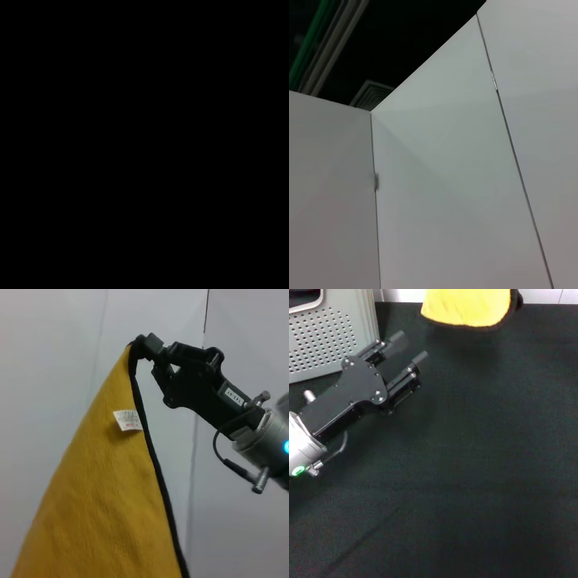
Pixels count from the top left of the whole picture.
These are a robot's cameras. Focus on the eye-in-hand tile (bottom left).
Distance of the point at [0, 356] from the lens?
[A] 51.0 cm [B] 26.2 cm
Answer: A
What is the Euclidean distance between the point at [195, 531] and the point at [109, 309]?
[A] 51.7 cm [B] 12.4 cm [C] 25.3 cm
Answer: A
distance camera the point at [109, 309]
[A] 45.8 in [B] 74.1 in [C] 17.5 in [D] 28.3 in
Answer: D
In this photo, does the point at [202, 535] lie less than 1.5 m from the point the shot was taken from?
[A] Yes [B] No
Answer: A
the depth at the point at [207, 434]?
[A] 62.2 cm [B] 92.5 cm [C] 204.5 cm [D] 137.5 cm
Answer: B
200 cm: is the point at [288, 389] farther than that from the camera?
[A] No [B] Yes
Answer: A
